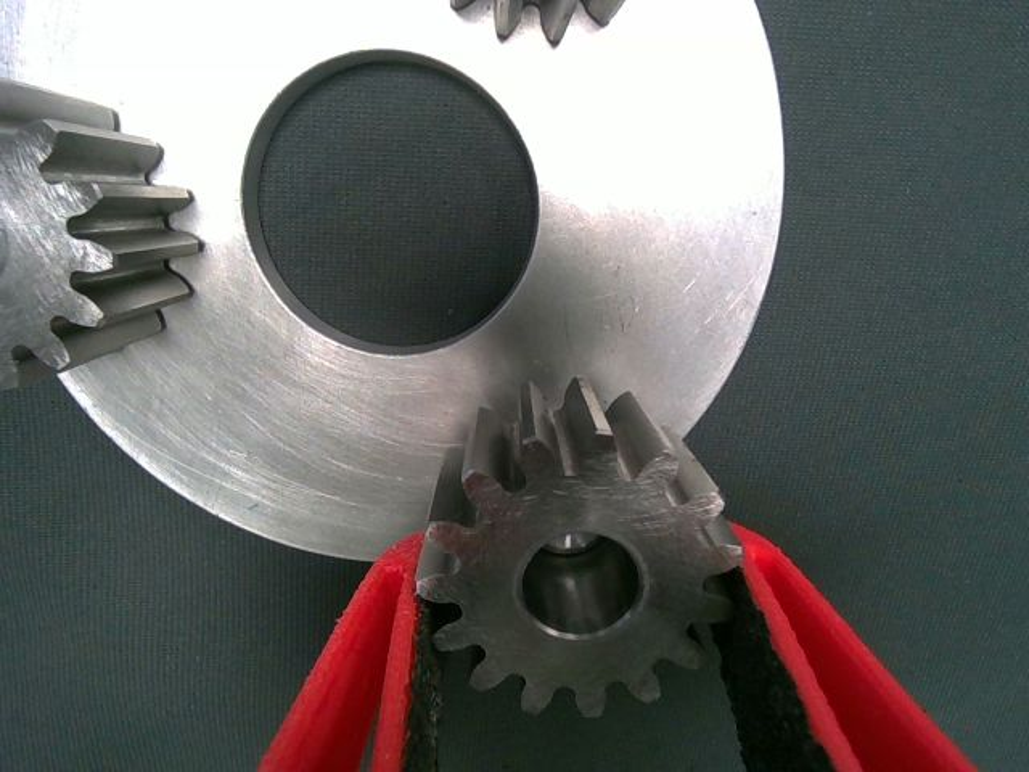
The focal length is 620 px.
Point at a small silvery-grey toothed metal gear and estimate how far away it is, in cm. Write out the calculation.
Position in the image: (576, 603)
Edge pixels: (552, 695), (613, 402)
Apparent span = √((613 - 552)² + (695 - 402)²) = 299 px
Physical span ≈ 4.3 cm
Depth = focal length × physical span / apparent span = 620 × 4.3 / 299 = 8.9 cm
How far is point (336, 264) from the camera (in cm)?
11.2
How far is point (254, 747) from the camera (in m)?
0.145
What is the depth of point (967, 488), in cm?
13.4
